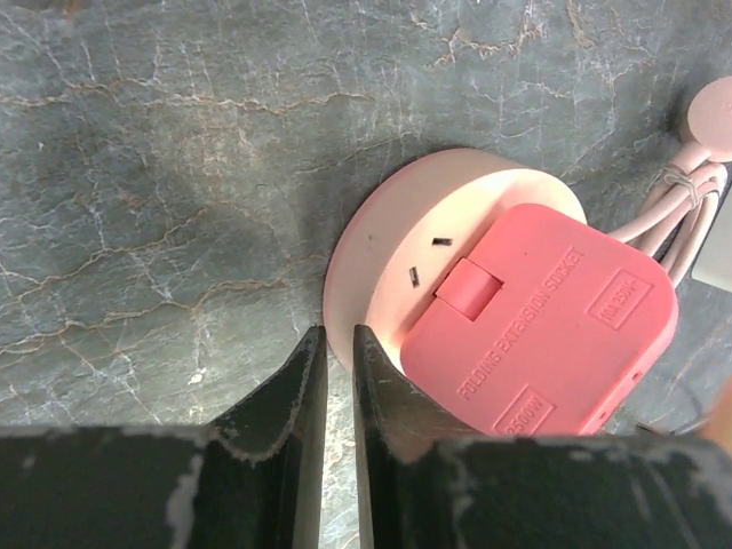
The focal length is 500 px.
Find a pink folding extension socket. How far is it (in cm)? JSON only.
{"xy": [547, 325], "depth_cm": 13.0}
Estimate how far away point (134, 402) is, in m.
0.152
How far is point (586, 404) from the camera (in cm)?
12.0
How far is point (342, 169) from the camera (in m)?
0.157
